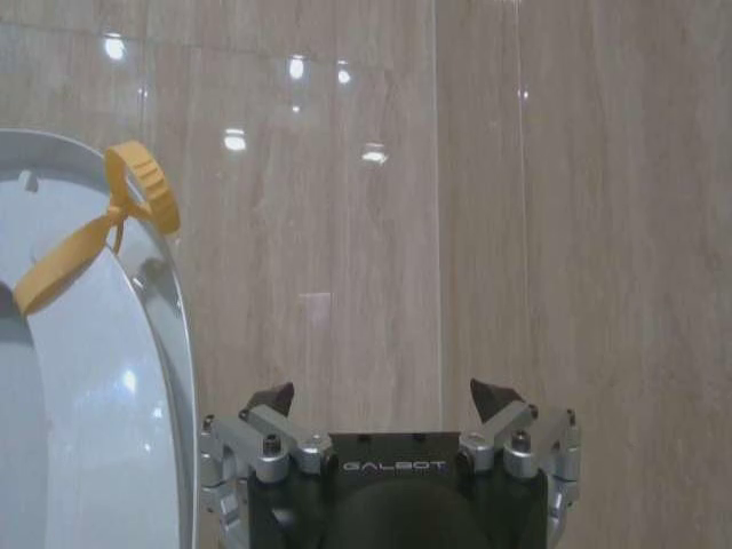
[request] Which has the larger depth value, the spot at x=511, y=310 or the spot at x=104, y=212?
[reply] the spot at x=511, y=310
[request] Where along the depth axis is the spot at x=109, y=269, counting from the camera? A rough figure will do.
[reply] 28 cm
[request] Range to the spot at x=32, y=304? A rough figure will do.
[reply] 26 cm
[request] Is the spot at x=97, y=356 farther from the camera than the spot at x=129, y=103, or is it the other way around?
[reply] the spot at x=129, y=103
